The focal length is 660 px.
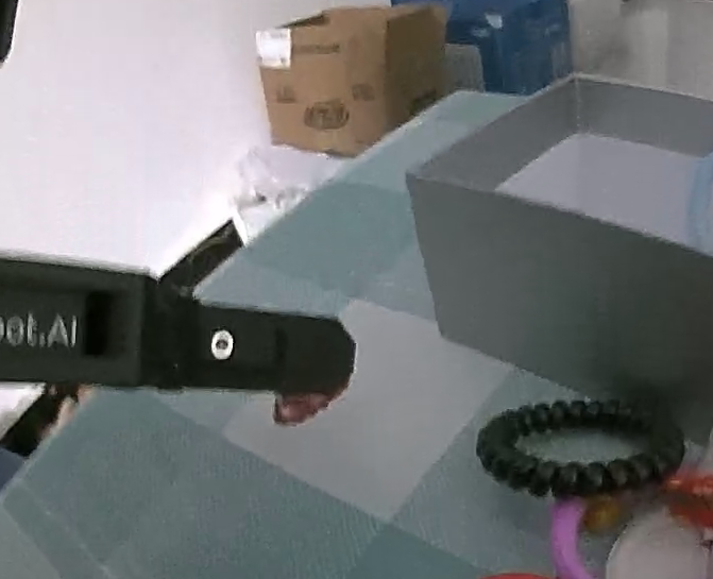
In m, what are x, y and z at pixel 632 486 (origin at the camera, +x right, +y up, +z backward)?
(0.061, -0.043, -0.131)

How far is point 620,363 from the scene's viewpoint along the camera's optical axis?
16.6 cm

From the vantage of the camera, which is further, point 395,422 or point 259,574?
point 395,422

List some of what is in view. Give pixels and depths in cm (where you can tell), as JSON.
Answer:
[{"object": "grey box", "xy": [608, 306], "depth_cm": 15.8}, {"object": "black coil band", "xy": [581, 446]}, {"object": "purple ring", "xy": [656, 566]}]

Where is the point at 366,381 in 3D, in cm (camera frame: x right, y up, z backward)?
(0.3, -3.0, -21.3)

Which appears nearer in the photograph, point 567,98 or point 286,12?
point 567,98

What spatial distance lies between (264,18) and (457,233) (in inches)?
40.91

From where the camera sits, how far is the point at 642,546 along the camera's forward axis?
0.449 feet

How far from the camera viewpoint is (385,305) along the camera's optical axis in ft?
0.799

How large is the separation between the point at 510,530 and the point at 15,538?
0.578 feet

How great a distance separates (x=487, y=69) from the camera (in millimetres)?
1227

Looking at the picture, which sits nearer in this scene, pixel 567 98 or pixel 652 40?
pixel 567 98

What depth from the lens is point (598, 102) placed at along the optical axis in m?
0.231

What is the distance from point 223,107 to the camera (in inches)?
42.88

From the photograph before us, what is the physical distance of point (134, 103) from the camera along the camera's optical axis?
97.6 centimetres

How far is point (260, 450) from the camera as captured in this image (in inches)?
7.94

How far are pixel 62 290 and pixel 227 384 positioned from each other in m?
0.053

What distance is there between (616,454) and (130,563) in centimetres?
14.8
